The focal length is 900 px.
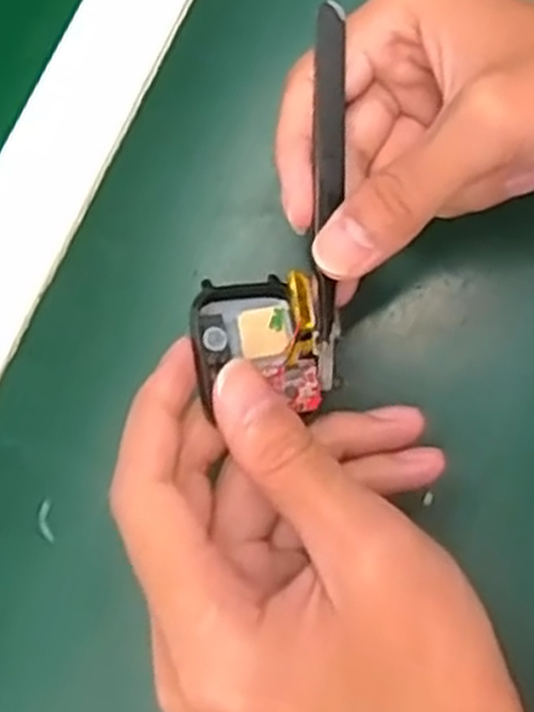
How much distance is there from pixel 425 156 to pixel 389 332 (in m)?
0.09

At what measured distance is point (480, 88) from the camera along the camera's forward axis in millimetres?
241

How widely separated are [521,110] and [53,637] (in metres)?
0.23

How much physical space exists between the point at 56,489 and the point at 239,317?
10.0 cm

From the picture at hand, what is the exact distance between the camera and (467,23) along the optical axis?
25.8 centimetres

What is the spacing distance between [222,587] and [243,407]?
0.153 feet

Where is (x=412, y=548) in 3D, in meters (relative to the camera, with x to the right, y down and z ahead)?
(0.038, 0.049, 0.246)

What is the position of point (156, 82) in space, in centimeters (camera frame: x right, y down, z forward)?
(-4.4, -10.7, 34.5)

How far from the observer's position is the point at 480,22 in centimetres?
25.8

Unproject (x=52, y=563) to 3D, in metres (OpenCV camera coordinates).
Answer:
(-0.072, 0.067, 0.331)

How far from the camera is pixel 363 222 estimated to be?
26.1 cm

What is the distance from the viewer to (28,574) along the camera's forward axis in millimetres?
331

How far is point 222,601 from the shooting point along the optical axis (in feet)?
0.77

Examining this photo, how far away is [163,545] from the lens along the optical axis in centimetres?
23.8

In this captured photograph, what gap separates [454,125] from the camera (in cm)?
24.4

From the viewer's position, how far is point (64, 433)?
33.9 cm

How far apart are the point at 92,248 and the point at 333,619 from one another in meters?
0.17
